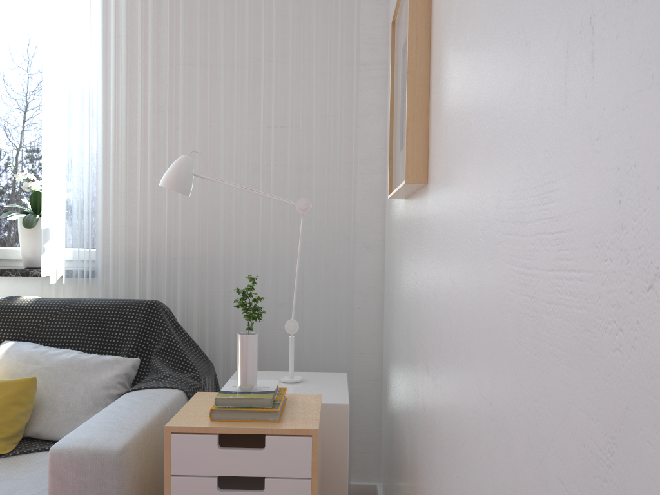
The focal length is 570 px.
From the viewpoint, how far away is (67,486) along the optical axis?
1260mm

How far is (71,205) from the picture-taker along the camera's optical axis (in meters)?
2.31

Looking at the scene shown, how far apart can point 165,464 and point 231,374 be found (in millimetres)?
1024

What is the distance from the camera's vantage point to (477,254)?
0.80m

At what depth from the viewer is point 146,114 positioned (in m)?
2.29

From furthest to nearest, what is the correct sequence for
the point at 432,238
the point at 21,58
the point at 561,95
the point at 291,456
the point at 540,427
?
the point at 21,58, the point at 291,456, the point at 432,238, the point at 540,427, the point at 561,95

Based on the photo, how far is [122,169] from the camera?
7.57 ft

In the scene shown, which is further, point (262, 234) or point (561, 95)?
point (262, 234)

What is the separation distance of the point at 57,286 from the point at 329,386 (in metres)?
1.25

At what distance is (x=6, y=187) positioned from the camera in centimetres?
265

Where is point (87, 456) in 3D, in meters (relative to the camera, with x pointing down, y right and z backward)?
(0.44, -0.54, -1.26)

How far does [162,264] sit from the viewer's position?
2314 mm

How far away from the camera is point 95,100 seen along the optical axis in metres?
2.30

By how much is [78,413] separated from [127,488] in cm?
48

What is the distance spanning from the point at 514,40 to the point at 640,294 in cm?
39

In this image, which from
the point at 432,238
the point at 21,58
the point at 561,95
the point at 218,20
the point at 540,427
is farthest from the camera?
the point at 21,58

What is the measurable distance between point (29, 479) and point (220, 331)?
38.3 inches

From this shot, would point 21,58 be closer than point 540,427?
No

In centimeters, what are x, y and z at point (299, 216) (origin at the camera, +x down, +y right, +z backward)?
(-16, -12, -230)

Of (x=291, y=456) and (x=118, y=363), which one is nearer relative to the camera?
(x=291, y=456)

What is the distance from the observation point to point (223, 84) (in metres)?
2.32

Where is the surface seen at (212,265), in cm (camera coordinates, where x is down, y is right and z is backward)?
(3, -47, -231)

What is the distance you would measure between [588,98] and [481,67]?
1.22ft
